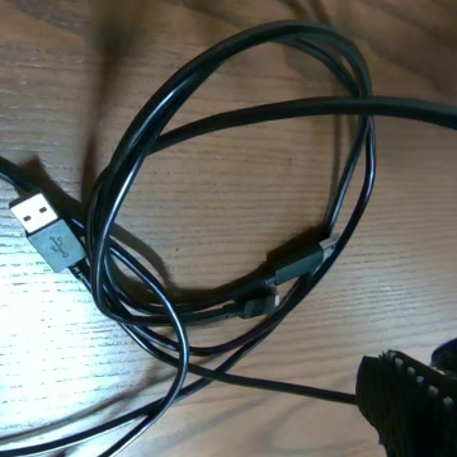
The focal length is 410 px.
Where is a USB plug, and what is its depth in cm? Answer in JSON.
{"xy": [50, 235], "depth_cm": 14.8}
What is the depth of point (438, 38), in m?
0.20
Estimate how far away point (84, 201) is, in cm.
16.0
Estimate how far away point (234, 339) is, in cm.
21.7
